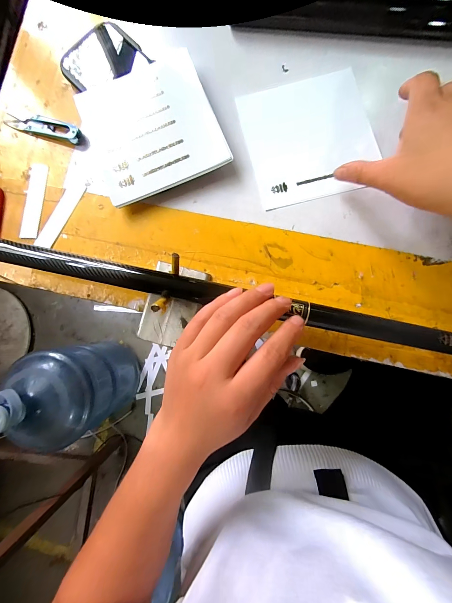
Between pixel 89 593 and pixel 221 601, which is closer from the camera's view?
pixel 221 601

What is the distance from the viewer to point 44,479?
3.493ft

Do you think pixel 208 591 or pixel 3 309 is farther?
pixel 3 309

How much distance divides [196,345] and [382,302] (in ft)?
0.620

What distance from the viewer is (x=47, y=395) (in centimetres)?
63.4

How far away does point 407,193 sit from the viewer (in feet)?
0.637

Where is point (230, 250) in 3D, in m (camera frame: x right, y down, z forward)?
(0.005, -0.054, 0.269)

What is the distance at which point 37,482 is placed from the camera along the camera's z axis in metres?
1.050

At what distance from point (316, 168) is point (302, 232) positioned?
6.9 cm

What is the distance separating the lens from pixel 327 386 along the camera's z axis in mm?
930

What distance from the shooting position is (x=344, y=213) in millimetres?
264

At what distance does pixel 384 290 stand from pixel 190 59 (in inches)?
12.48

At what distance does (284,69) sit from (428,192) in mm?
219

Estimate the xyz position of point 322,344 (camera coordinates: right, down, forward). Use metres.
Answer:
(0.095, 0.042, 0.252)

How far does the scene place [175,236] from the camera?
27.5 cm

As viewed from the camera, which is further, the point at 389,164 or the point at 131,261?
the point at 131,261

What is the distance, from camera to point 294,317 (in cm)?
20.2

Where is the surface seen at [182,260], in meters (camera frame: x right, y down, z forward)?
(-0.045, -0.043, 0.269)

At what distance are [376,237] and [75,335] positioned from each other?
1070 mm

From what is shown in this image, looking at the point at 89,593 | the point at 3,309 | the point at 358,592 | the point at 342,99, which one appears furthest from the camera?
the point at 3,309

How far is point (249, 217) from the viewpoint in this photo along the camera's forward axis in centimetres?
27.1

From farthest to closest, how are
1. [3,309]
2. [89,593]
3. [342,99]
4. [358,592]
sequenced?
[3,309], [342,99], [89,593], [358,592]

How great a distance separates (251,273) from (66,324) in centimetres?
100.6
